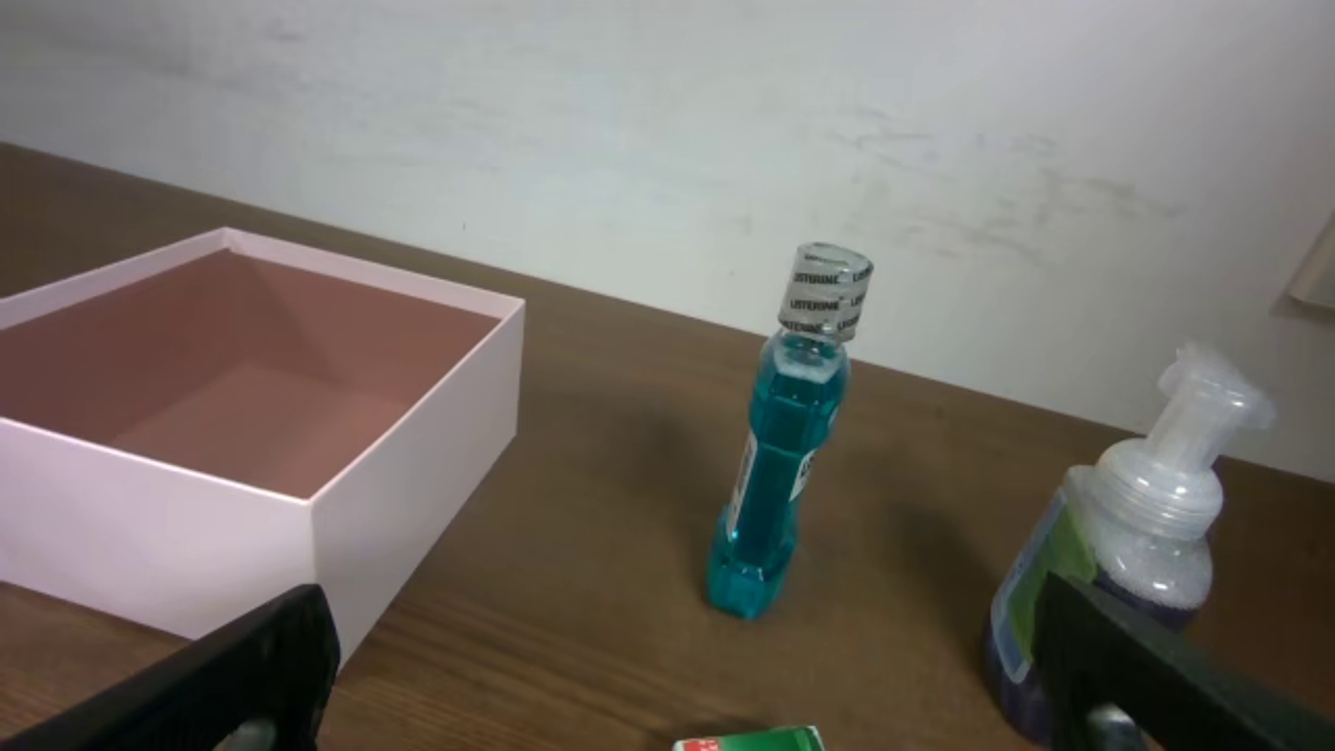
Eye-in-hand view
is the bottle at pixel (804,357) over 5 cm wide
nope

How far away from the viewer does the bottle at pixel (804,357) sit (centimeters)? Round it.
27

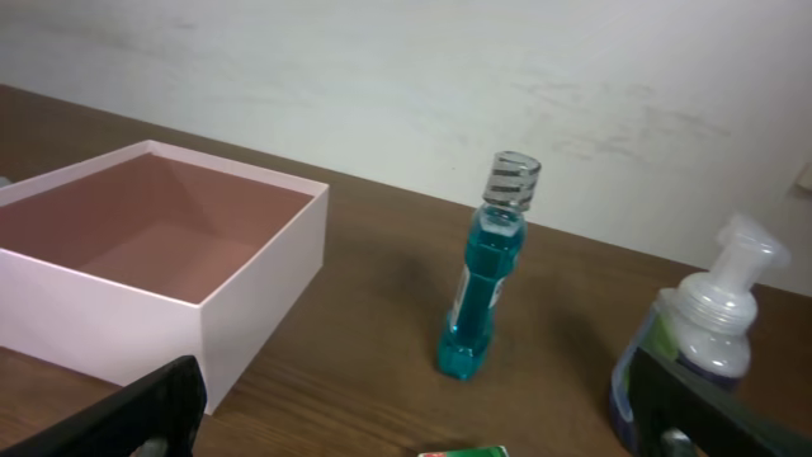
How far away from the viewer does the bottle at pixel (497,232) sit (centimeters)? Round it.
27

